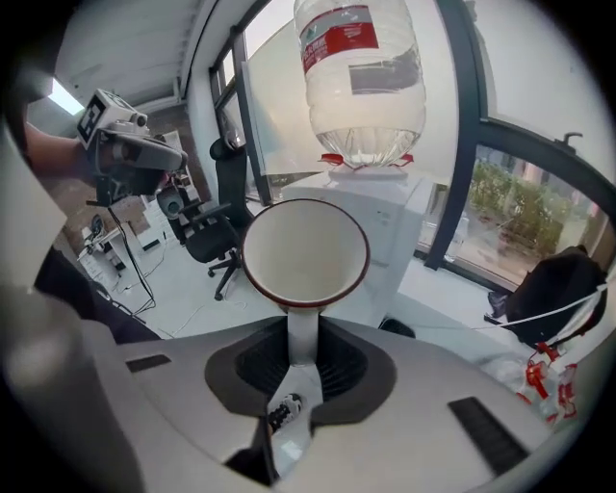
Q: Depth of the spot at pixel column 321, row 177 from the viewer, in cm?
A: Its depth is about 30.1 cm.
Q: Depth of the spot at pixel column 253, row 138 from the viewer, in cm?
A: Its depth is about 129.4 cm.
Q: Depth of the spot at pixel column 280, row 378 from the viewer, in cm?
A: Its depth is about 8.1 cm.
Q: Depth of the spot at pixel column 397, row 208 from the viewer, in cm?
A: Its depth is about 17.3 cm.
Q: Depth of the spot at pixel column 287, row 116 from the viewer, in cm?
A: Its depth is about 93.0 cm.
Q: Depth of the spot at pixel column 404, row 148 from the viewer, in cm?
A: Its depth is about 21.1 cm.
